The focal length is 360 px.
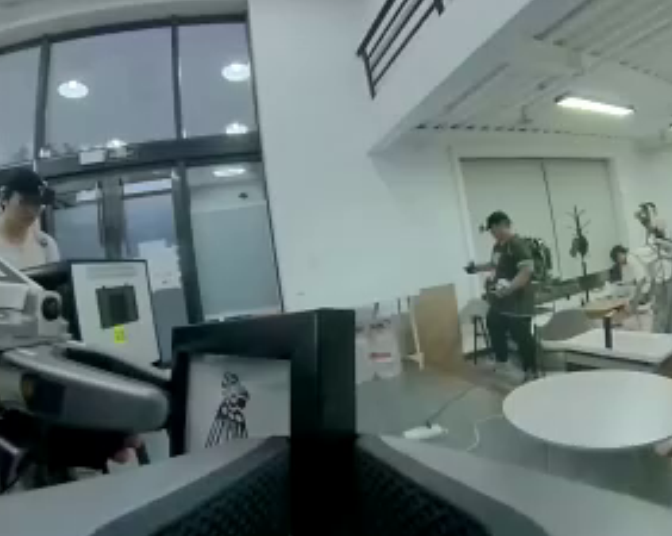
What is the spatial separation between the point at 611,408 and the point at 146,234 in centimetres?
418.6

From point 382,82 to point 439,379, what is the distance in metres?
3.170

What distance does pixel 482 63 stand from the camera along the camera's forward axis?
231.0cm

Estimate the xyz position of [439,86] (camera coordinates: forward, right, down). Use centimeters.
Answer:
(262.7, 83.0, -143.1)

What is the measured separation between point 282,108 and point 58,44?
3.180m

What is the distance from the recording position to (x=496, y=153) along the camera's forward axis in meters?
4.714

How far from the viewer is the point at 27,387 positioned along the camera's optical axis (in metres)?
0.162

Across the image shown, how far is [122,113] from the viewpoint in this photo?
145.70 inches

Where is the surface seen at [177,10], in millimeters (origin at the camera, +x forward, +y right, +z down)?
(3679, -1959, -3212)

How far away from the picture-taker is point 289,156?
3918 mm

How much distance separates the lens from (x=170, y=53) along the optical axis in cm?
384.7

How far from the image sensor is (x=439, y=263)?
436.9 cm

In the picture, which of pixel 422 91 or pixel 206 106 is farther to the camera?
pixel 206 106

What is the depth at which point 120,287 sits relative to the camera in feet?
3.929

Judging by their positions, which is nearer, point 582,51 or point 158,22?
point 582,51

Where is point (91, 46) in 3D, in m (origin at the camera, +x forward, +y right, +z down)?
(3.598, -3.101, -2.825)

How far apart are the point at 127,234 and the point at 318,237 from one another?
216.4 centimetres

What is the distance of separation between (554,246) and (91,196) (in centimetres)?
634.2

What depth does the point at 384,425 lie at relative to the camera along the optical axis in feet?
7.975

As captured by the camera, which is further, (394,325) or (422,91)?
(394,325)

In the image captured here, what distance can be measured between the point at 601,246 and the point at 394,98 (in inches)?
181.60
